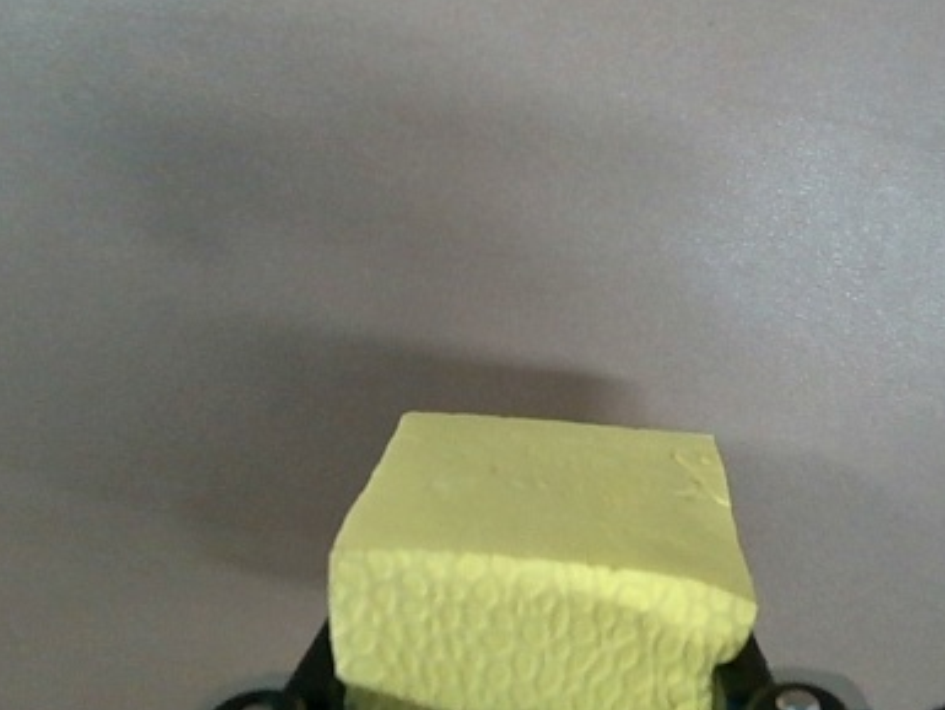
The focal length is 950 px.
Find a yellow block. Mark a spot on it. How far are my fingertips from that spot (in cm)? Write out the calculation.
Where the fingertips would meet: pixel (542, 618), depth ≈ 16.4 cm
Yellow block: pixel (541, 585), depth ≈ 11.9 cm
Forward = object depth - fingertip depth = 11.9 - 16.4 = -4.5 cm
Right of the fingertips ≈ 0.3 cm
Down from the fingertips ≈ -2.0 cm
Distance = √(forward² + right² + down²) = √((-4.5)² + 0.3² + (-2.0)²) = 4.9 cm
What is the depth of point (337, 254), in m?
0.222
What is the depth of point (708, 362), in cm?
22.6
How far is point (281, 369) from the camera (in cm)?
22.4
